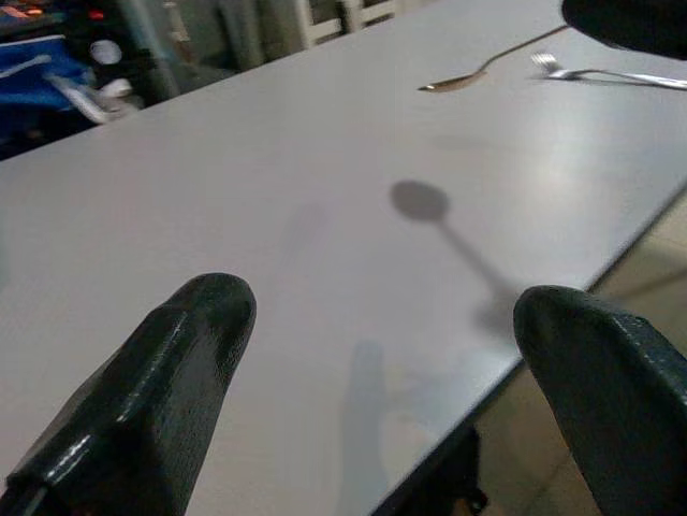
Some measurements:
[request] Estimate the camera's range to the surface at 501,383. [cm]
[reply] 21.0 cm
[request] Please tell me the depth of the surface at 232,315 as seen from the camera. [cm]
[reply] 9.0 cm
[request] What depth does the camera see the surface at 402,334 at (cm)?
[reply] 23.5 cm
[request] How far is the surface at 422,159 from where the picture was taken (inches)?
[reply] 15.3 in
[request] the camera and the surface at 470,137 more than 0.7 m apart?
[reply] No
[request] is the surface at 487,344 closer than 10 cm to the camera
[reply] No
